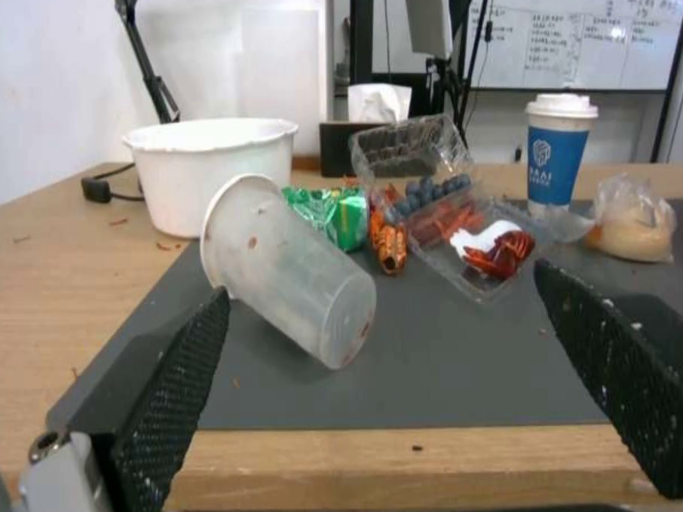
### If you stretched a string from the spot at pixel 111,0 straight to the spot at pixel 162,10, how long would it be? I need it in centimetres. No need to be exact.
10

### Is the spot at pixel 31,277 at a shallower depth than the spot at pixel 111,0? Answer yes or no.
yes

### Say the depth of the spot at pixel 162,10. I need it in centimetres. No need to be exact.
73

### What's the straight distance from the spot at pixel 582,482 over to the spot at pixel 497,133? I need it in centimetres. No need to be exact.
279

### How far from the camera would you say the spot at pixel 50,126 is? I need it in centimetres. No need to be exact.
79

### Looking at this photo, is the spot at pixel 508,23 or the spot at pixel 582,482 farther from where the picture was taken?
spot at pixel 508,23

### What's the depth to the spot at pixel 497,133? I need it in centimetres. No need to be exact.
268

